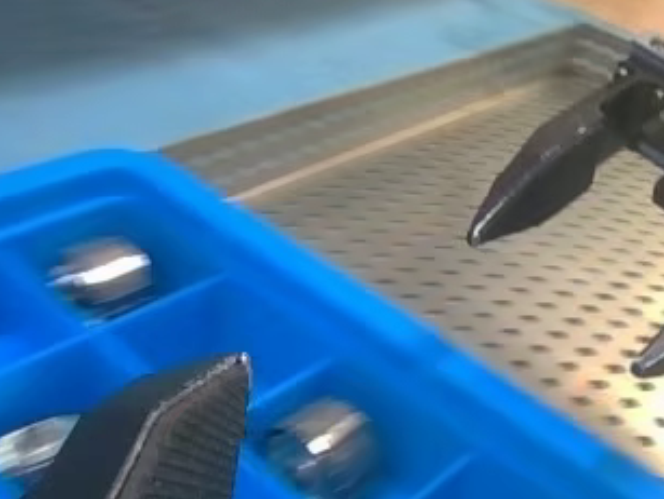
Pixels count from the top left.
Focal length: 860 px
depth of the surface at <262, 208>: 42.9 centimeters.
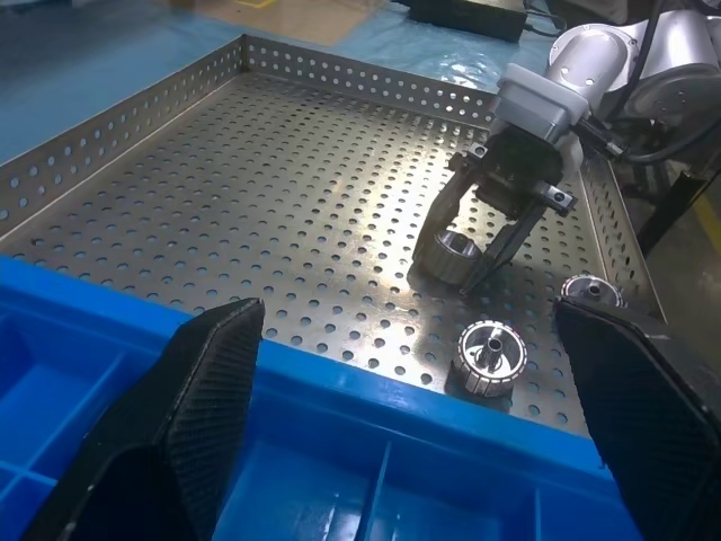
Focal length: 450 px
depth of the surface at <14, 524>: 14.7 centimeters.
